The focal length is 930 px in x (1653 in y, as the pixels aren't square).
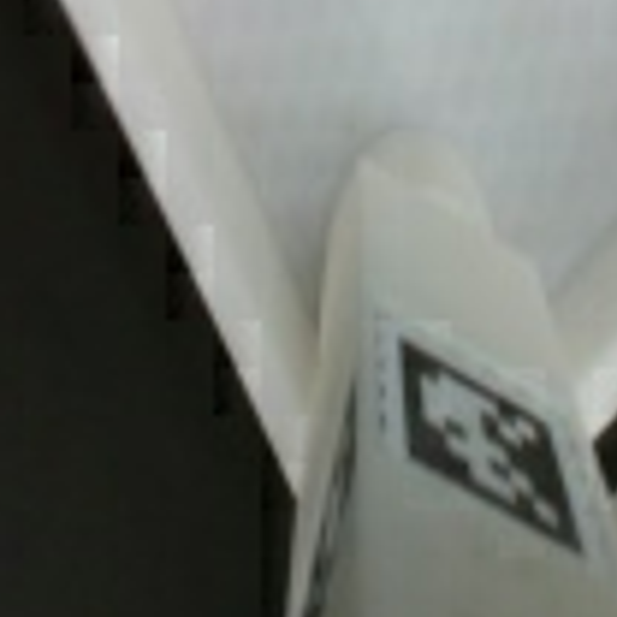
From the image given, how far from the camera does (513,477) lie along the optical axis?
0.10 metres

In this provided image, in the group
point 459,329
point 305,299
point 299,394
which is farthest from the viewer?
point 305,299

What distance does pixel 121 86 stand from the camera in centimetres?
15.1

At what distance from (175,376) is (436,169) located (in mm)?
58

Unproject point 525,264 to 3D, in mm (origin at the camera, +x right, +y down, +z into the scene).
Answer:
(35, -4, 149)

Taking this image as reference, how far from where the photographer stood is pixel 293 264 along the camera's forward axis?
0.18 meters

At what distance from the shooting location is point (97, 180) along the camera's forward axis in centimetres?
18.5

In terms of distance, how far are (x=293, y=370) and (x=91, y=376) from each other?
1.96 inches

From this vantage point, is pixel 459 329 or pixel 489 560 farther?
pixel 459 329

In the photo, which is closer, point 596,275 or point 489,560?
point 489,560

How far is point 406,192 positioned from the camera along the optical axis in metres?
0.15

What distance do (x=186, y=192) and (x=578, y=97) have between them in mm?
75

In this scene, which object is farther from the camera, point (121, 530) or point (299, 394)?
point (121, 530)

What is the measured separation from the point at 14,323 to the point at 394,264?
3.72 inches

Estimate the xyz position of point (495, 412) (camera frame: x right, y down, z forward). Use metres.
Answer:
(0.022, 0.007, 0.108)

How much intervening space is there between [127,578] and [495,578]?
5.09 inches

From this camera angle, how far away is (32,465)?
197mm

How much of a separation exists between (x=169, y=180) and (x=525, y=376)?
63 millimetres

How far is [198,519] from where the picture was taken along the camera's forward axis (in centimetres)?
19.7

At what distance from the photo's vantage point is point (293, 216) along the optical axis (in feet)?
0.60

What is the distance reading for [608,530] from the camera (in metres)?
0.10

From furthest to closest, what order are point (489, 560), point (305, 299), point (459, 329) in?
point (305, 299) > point (459, 329) > point (489, 560)

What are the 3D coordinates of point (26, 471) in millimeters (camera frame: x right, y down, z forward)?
(-56, 19, 197)
